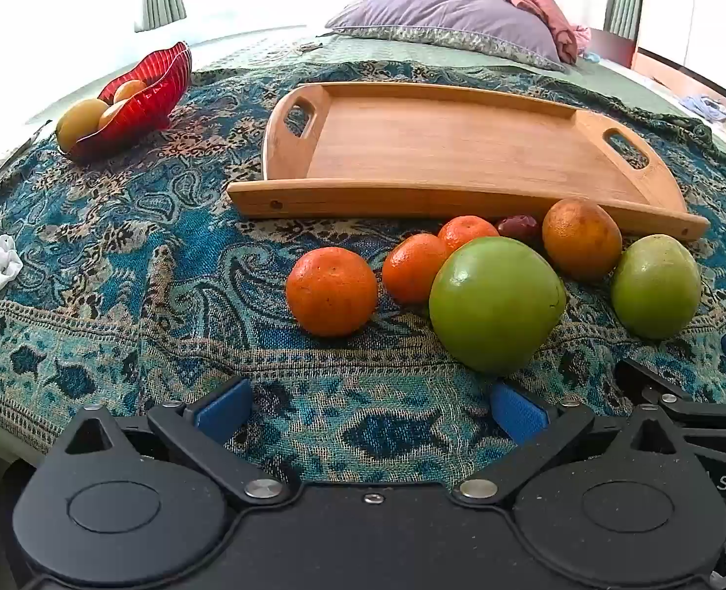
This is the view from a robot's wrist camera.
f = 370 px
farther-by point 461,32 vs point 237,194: 0.533 m
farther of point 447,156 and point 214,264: Point 447,156
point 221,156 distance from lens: 0.291 m
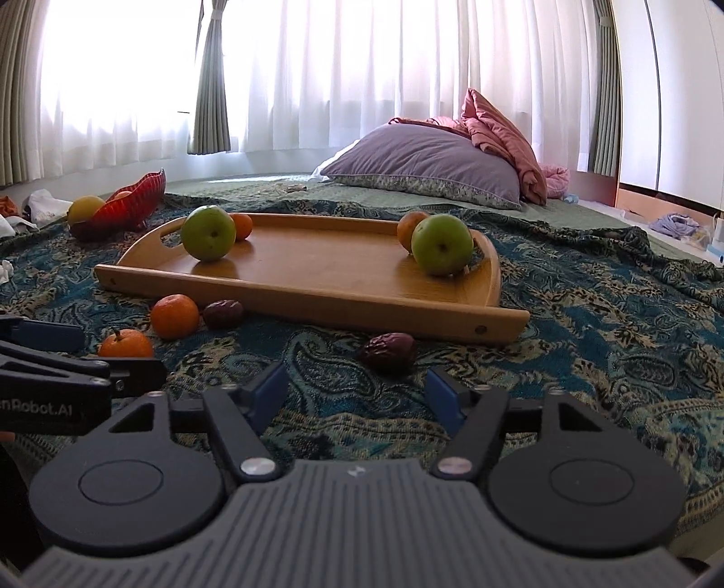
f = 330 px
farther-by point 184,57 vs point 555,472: 1.349 m
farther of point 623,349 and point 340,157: Point 340,157
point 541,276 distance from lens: 0.325 m
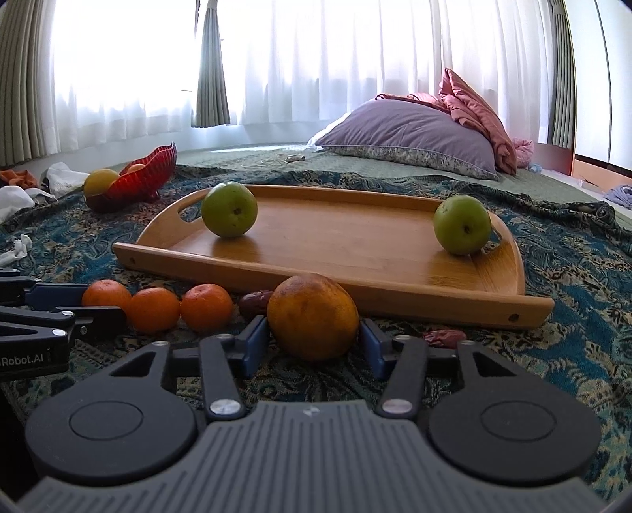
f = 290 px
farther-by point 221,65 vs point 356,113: 0.438 m
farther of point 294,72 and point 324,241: Point 294,72
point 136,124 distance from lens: 1.192 m
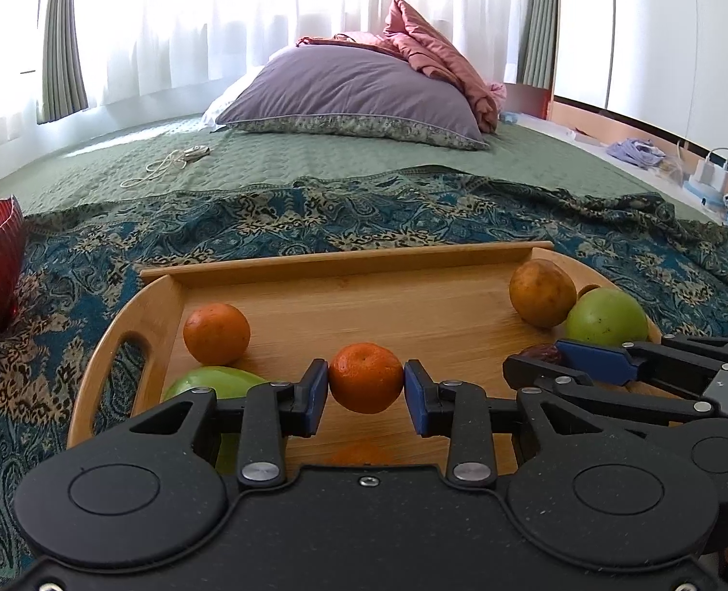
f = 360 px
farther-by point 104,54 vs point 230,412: 0.859 m
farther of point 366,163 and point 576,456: Point 366,163
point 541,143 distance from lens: 0.857 m
